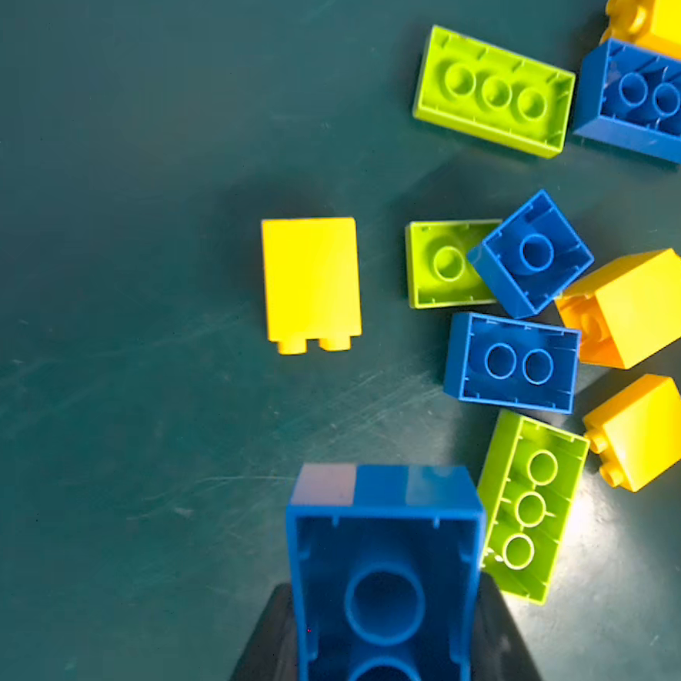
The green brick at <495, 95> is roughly 0.036 meters across.
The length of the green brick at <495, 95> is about 0.065 meters.
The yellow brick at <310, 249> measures 0.032 meters across.
